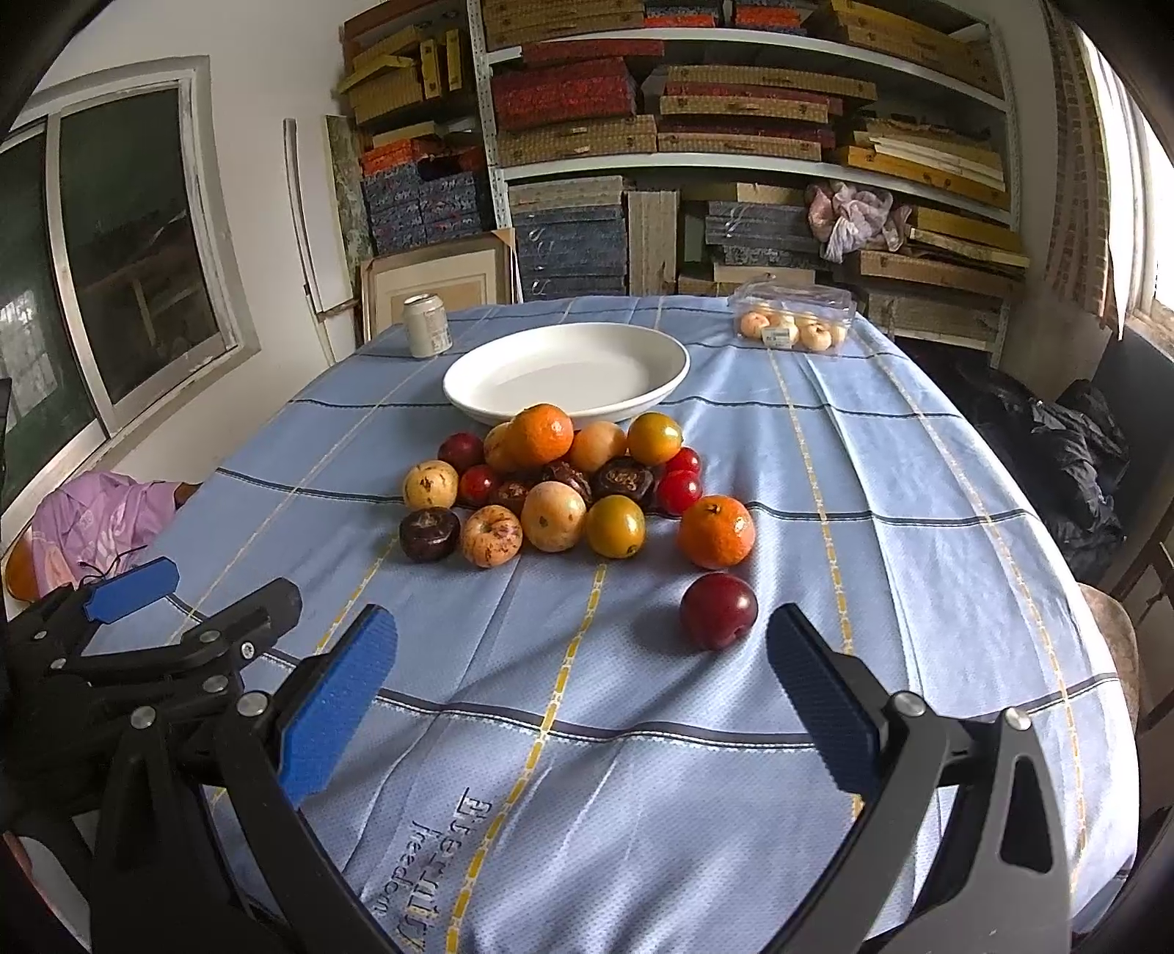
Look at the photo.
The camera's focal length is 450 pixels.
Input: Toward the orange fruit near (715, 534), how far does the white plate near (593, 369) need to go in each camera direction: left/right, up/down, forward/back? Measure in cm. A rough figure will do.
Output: Right: 6 centimeters; down: 16 centimeters; back: 26 centimeters
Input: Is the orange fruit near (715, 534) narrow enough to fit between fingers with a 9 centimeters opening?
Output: Yes
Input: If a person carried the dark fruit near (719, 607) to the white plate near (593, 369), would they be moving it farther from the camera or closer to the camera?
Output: Farther
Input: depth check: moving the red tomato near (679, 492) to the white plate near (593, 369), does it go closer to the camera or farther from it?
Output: Farther
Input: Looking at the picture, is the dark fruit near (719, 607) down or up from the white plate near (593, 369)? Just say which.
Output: Down
